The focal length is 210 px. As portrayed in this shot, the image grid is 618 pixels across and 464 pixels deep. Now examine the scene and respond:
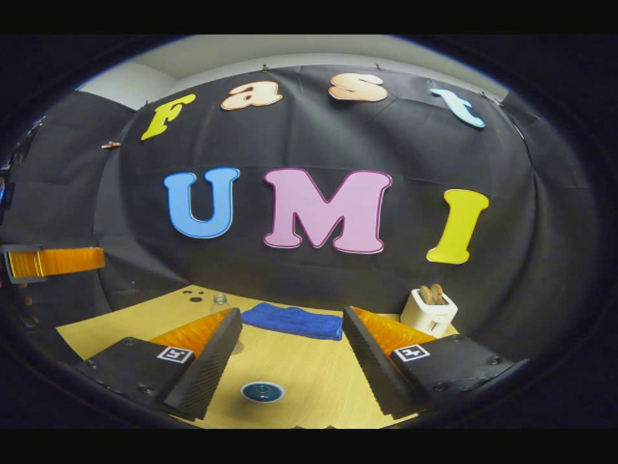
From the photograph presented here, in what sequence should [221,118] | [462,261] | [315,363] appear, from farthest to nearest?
[221,118] > [462,261] > [315,363]

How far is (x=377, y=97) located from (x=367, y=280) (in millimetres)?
707

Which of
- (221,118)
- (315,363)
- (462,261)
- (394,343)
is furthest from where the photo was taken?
(221,118)

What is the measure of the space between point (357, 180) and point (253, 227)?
39.1 centimetres

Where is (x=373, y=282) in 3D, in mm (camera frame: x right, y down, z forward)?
(215, 187, 642)

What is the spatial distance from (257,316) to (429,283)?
2.109ft

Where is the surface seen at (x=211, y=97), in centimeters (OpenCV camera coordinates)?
(-39.9, -66.5, 63.4)

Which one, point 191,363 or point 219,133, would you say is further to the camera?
point 219,133

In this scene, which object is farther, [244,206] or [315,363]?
[244,206]

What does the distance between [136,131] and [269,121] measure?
2.871 ft

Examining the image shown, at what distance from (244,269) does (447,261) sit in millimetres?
722

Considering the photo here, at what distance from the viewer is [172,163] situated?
2.331 ft

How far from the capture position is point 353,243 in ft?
2.06

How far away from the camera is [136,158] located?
2.466 ft

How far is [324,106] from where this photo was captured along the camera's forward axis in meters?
0.58

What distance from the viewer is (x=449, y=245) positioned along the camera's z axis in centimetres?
55.2

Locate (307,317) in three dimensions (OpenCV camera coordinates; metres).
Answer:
(-0.001, 0.364, 0.716)

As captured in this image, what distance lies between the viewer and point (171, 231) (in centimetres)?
76.7

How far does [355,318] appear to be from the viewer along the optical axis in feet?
0.40

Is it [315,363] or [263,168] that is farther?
[263,168]

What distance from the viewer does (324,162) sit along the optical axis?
614 mm

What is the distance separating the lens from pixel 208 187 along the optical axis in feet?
2.29

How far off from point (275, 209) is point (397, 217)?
390 mm
